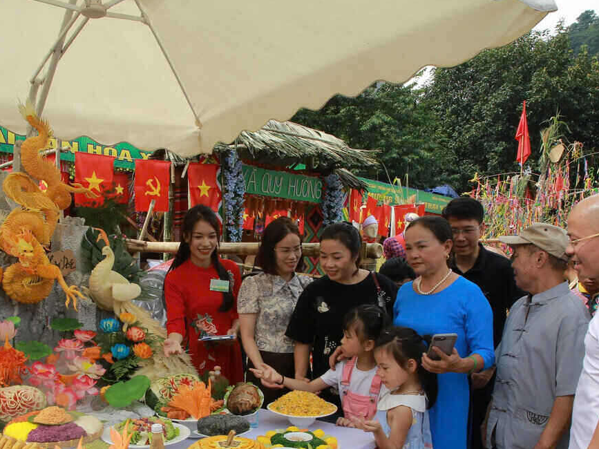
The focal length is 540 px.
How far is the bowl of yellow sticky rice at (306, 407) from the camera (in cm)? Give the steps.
Opposite edges: (267, 407), (337, 410)
Physical span ≈ 33.1 cm
Apparent span = sqrt((337 - 267)^2 + (410 - 407)^2) = 70 px
Distance = focal length * physical span / apparent span = 540 * 33.1 / 70 = 255.3 cm
